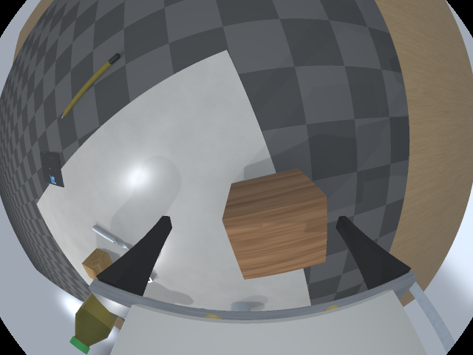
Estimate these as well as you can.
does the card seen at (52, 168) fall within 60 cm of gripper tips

yes

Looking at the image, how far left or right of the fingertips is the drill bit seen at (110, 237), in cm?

18.0 cm left

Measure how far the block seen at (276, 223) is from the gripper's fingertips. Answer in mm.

approximately 14 mm

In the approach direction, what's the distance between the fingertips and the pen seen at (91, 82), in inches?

approximately 2.2 in

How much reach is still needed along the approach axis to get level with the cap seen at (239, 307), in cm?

approximately 3.2 cm

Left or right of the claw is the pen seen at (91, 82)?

left

